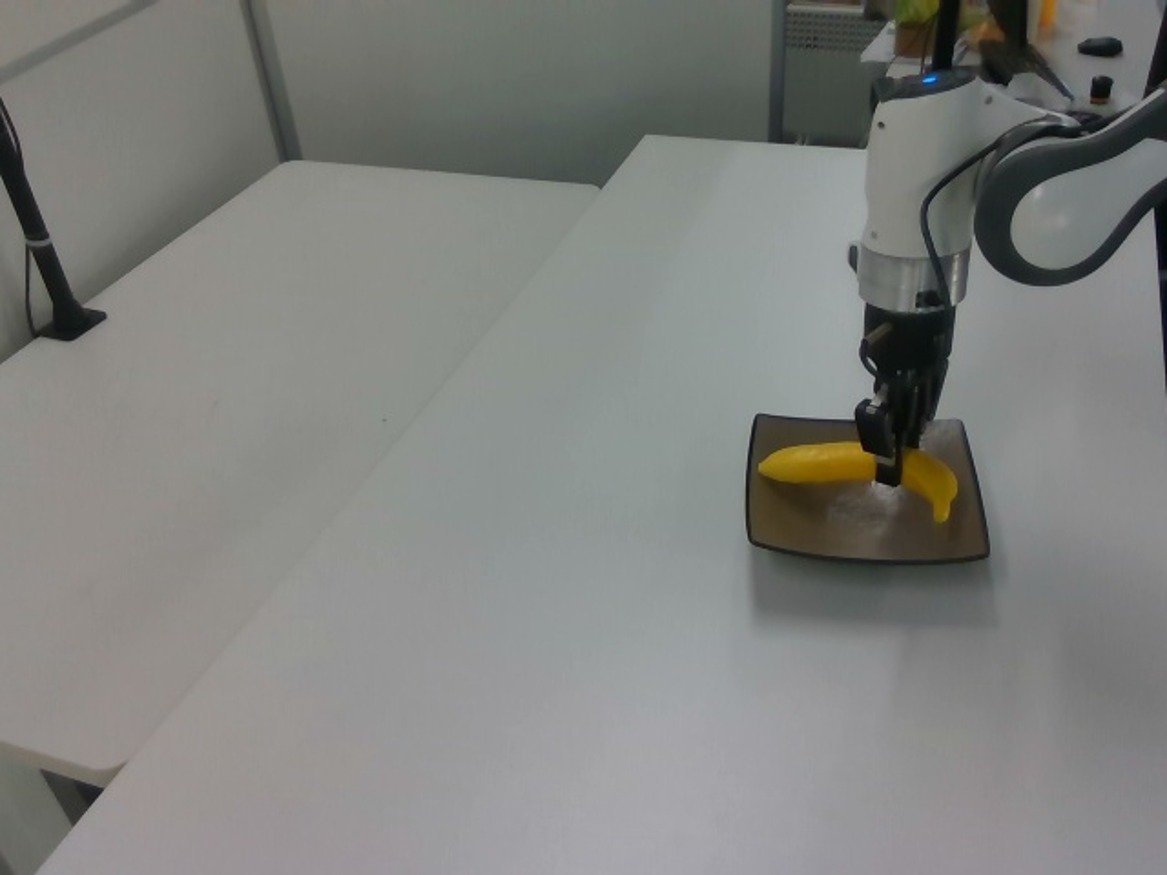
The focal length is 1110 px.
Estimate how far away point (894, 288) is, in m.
0.91
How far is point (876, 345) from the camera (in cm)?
95.2
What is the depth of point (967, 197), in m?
0.88
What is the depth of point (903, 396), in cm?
97.0
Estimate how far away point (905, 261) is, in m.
0.89
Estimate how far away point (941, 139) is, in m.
0.84
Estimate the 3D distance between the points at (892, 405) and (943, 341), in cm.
7.0
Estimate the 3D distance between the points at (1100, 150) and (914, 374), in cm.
26.8
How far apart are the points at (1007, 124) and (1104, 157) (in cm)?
11.2
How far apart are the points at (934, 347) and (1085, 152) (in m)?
0.22
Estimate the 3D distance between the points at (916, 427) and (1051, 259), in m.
0.27
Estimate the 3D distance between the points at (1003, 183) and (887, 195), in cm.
11.0
